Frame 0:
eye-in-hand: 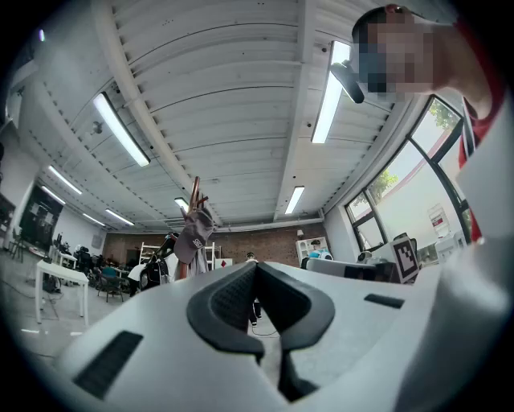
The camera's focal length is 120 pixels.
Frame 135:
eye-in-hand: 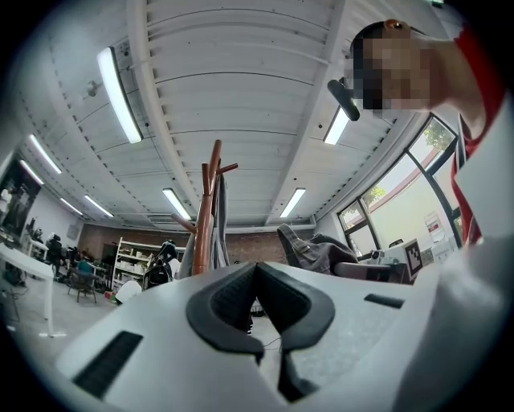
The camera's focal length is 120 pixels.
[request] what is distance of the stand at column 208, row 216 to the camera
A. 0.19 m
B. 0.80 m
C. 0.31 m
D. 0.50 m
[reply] C.
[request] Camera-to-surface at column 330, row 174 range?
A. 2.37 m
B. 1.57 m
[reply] A.
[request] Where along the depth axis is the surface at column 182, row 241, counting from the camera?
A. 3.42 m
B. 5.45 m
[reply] A.
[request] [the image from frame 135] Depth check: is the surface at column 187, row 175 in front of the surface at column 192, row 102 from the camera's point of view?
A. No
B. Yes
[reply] A.
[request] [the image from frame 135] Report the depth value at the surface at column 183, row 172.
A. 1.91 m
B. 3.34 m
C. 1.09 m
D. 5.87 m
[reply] A.
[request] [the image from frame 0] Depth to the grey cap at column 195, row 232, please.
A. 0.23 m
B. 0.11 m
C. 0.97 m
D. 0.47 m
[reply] D.
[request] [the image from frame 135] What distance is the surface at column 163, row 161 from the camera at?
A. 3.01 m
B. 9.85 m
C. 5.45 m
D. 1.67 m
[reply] D.
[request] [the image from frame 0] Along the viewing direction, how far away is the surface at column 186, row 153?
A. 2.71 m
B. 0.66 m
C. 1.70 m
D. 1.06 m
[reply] C.
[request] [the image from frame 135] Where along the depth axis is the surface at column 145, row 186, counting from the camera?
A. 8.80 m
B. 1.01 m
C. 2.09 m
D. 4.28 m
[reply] C.
